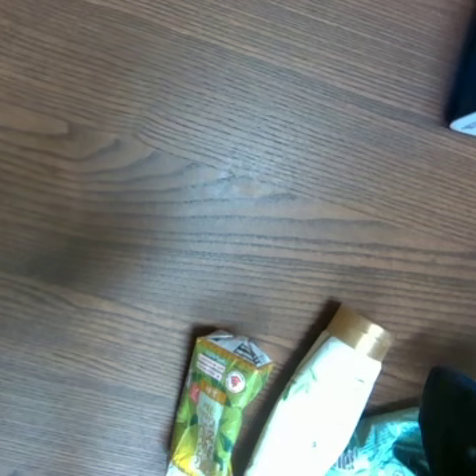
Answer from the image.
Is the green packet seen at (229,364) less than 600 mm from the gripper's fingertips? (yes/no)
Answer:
Yes
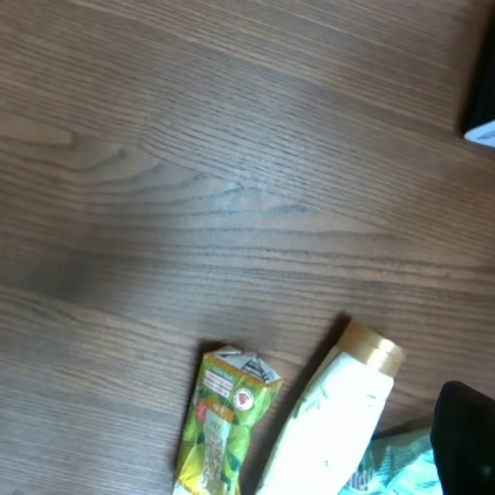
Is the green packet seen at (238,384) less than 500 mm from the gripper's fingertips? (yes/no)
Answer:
Yes
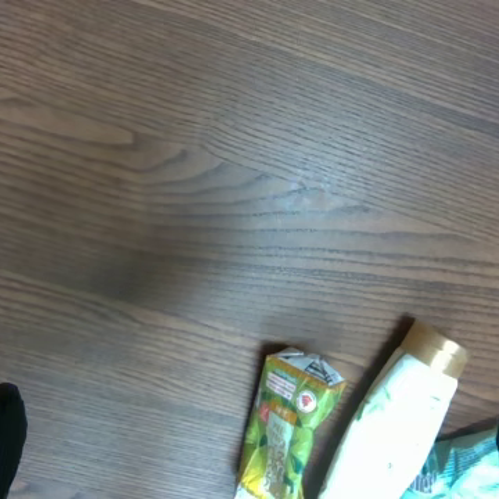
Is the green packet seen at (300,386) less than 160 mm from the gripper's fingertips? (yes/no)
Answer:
No
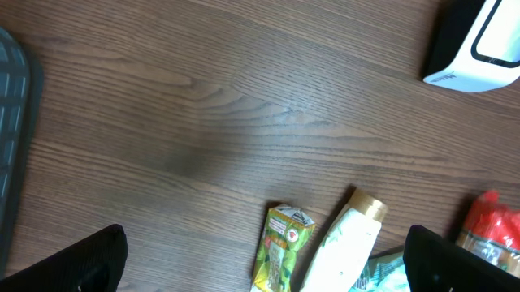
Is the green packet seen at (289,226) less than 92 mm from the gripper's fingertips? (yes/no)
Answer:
No
